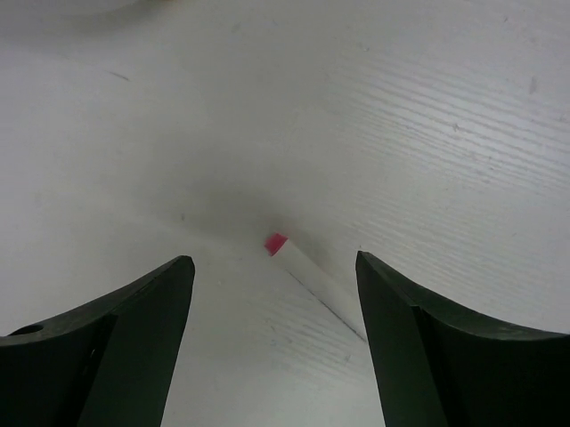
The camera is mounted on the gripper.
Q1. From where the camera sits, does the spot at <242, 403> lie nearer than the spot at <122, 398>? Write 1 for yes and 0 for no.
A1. 0

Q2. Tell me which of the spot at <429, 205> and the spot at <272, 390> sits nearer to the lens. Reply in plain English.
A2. That's the spot at <429, 205>.

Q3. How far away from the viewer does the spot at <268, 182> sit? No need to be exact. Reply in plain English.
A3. 18 centimetres from the camera.

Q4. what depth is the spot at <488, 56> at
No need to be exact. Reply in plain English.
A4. I'd say 16 centimetres.

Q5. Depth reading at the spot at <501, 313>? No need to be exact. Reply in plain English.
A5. 18 centimetres from the camera.

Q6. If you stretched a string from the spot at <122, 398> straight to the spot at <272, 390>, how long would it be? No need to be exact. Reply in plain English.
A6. Looks like 14 centimetres.

